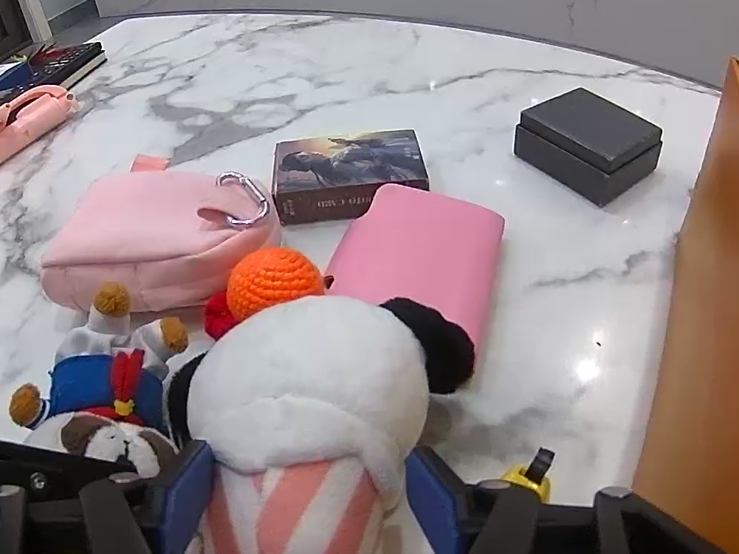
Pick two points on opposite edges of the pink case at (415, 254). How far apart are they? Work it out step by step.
Actual span ~ 7.8 cm
Edge pixels: (348, 227), (496, 286)
Apparent span = sqrt((496 - 348)**2 + (286 - 227)**2) = 159 px
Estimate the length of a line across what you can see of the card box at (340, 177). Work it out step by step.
Actual span ~ 8.7 cm
Edge pixels: (271, 185), (425, 168)
Apparent span = sqrt((425 - 271)**2 + (185 - 168)**2) = 155 px
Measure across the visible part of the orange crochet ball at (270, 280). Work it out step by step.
Actual span ~ 5.1 cm
Edge pixels: (203, 309), (311, 263)
Apparent span = sqrt((311 - 203)**2 + (309 - 263)**2) = 117 px
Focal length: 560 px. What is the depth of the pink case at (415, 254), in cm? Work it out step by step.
Distance = focal length * actual span / apparent span = 560 * 7.8 / 159 = 27.5 cm
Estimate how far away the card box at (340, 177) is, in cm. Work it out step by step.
Distance = focal length * actual span / apparent span = 560 * 8.7 / 155 = 31.4 cm
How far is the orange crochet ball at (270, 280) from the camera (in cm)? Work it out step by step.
Distance = focal length * actual span / apparent span = 560 * 5.1 / 117 = 24.4 cm
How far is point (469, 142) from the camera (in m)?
0.354
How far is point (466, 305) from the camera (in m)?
0.235
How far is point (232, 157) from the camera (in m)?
0.377
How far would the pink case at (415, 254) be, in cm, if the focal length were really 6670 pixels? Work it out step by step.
Distance = focal length * actual span / apparent span = 6670 * 7.8 / 159 = 327.2 cm
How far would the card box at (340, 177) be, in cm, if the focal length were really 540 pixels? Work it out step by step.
Distance = focal length * actual span / apparent span = 540 * 8.7 / 155 = 30.3 cm
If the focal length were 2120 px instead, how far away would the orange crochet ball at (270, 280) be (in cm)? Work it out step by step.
Distance = focal length * actual span / apparent span = 2120 * 5.1 / 117 = 92.4 cm
